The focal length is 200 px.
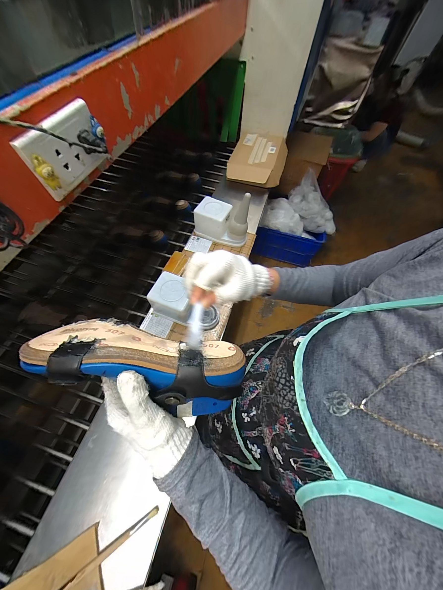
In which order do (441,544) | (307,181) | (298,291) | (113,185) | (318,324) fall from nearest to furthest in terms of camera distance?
(441,544)
(318,324)
(298,291)
(113,185)
(307,181)

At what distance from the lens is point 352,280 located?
32.1 cm

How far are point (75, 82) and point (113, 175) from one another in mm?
901

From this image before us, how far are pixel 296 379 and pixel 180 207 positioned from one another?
32.88 inches

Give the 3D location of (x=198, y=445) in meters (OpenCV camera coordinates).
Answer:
(-0.029, 0.189, 0.245)

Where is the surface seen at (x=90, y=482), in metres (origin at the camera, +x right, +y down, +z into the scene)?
(-0.281, 0.401, 0.418)

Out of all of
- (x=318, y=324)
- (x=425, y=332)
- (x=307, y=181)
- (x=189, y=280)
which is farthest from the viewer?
(x=307, y=181)

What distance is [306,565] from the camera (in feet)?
0.60

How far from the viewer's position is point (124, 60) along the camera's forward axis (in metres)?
0.31

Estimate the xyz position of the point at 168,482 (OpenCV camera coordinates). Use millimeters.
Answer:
(-56, 198, 206)

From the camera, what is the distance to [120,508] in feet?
1.31

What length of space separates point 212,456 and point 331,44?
2388 mm

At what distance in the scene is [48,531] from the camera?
387 mm

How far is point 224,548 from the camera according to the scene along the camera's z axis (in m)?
0.21

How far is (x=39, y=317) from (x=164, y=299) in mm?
378

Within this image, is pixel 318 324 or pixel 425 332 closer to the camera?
pixel 425 332

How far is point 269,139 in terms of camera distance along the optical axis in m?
0.97

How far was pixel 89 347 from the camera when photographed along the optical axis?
0.641 feet

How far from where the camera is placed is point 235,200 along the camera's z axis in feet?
3.18

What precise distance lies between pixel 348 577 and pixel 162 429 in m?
0.17

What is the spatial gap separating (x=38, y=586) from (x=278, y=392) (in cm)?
59.9

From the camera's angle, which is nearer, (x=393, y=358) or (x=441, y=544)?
(x=441, y=544)

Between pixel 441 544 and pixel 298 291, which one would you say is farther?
pixel 298 291
